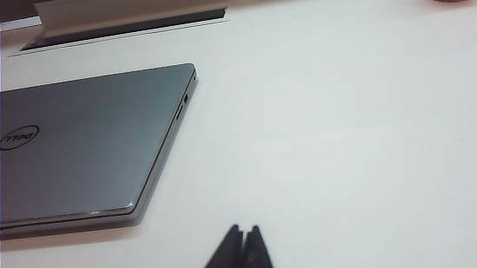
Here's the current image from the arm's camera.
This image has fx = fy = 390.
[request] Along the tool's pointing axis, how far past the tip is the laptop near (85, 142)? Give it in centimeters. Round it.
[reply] 22 cm
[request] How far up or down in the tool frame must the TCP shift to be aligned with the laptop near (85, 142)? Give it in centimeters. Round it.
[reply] 16 cm down
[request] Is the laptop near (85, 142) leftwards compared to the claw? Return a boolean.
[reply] true
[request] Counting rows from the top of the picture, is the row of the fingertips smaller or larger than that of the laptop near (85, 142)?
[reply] larger
